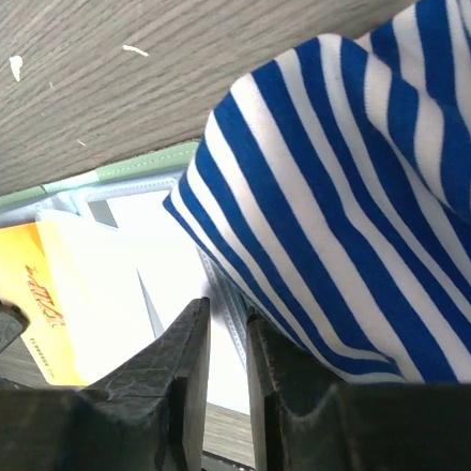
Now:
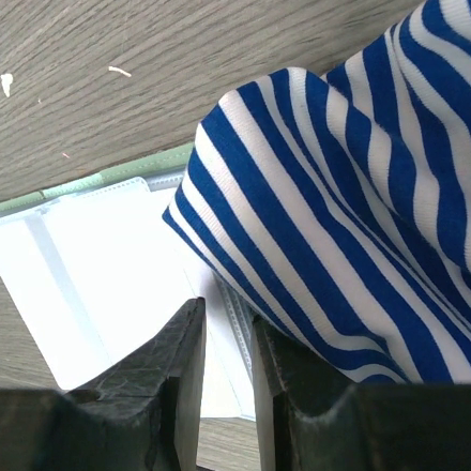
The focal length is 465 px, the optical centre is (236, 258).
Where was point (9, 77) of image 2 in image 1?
[18, 60]
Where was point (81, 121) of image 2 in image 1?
[96, 106]
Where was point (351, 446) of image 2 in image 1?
on the gripper
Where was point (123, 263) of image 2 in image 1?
[145, 258]
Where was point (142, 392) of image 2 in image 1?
on the gripper
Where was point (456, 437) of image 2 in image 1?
on the gripper
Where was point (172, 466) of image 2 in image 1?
on the gripper
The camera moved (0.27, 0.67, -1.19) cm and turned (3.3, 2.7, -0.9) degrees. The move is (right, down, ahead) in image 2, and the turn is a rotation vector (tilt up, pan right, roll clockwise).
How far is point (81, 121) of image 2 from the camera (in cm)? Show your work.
Same point in image 1: (96, 106)
Lens distortion: small
With the camera's turn undone = (96, 106) rotated by (-3.3, -2.7, 0.9) degrees = (77, 131)
Parallax in y = 131 - 121 = 10 px
Pixels from centre = 131 - 258 = -127 px
Depth = (focal length * move down - pixels from centre * move ahead) / parallax = (465 * 0.67 - (-127) * (-1.19)) / 10 = (311.55 - 151.13) / 10 = 160.42 / 10 = 16.0 cm
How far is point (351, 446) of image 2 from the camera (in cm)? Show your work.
Same point in image 1: it moves with the camera, so can't triangulate
Depth by eye ~ 3.7 cm
